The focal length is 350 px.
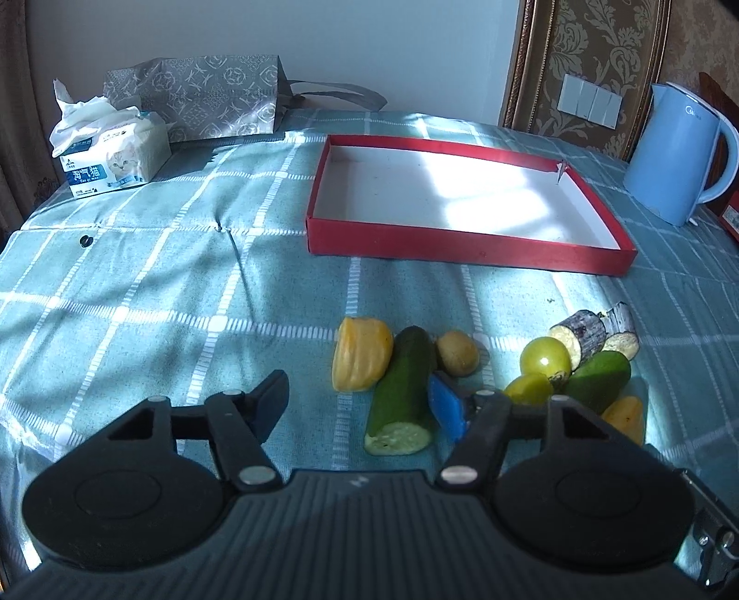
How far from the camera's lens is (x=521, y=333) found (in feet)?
0.745

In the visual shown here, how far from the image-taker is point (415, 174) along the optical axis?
1.199ft

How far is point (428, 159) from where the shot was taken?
0.386 m

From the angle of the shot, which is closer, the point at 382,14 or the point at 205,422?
the point at 205,422

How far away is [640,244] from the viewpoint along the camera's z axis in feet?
1.091

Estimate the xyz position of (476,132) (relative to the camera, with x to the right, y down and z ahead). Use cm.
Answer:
(20.0, -27.1, 51.3)

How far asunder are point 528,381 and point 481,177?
282mm

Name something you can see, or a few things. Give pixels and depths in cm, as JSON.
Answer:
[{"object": "red tray", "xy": [462, 243], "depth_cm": 25.3}, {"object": "cut cucumber", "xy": [403, 395], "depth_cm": 16.1}]

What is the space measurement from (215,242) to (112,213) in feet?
0.521

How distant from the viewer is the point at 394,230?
0.247m

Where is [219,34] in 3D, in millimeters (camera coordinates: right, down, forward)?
(-303, -564, 549)

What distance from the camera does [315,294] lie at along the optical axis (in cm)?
24.2

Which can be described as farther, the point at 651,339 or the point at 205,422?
the point at 651,339

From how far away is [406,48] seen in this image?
582 mm

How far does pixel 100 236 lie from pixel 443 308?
335 mm

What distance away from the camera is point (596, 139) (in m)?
0.608

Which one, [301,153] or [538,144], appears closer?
[301,153]

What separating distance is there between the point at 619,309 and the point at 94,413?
1.213 feet
